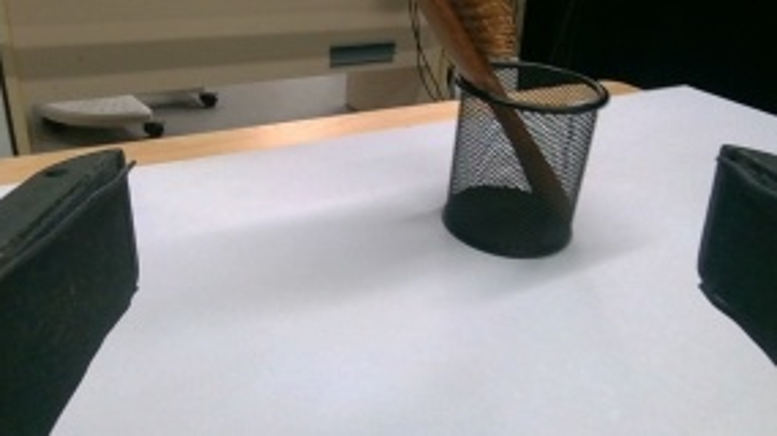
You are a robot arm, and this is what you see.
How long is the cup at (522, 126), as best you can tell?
About 12.5 cm, I think.
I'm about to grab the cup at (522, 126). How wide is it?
Somewhere near 7.3 cm.
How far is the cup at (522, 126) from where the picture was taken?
Its depth is about 32.1 cm.
